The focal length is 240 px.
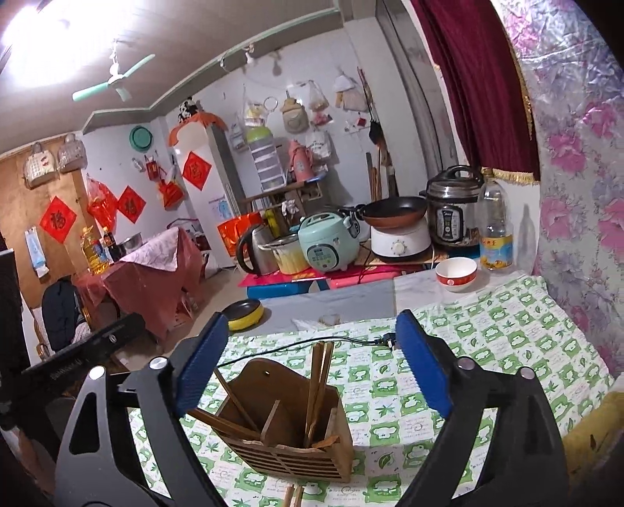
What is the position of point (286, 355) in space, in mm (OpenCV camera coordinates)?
(-60, 244, 513)

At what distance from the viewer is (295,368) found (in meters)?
0.46

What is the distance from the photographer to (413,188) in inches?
78.99

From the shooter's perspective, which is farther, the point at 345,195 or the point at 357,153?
the point at 345,195

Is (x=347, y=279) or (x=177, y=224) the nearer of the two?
(x=347, y=279)

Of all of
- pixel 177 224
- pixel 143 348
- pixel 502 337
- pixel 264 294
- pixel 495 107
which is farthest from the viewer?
pixel 177 224

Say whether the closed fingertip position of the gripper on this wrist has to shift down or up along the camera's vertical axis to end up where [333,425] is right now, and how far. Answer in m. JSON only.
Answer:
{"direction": "down", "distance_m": 0.133}

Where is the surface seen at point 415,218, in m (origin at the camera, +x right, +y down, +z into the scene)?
(0.336, -0.099, 0.728)

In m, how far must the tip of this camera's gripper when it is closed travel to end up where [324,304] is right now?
0.61

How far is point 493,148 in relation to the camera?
60.1 cm

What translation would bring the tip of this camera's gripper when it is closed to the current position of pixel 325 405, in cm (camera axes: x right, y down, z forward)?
(1.3, 12.9, 8.8)

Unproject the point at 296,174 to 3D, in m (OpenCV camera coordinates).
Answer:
(-0.136, -0.654, 2.030)

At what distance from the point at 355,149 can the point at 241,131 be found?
121.4 centimetres

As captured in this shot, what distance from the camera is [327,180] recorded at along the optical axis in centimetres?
234.8

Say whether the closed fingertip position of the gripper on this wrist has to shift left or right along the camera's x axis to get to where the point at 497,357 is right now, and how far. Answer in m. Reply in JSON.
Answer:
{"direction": "right", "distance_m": 0.324}

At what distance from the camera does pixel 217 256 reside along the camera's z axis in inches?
105.82

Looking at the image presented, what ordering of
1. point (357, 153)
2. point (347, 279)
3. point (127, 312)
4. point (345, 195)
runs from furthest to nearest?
point (345, 195)
point (357, 153)
point (127, 312)
point (347, 279)

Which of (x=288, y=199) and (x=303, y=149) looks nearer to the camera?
(x=303, y=149)

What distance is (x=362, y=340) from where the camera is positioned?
493mm

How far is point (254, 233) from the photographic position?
1.06 metres

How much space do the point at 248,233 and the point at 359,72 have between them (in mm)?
1886

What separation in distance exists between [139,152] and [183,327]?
2166 millimetres

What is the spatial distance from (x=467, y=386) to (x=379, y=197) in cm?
229.8

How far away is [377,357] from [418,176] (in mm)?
1932

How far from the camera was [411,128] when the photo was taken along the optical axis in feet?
5.84

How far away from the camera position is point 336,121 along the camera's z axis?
2.08 m

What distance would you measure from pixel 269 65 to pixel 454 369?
2.74 meters
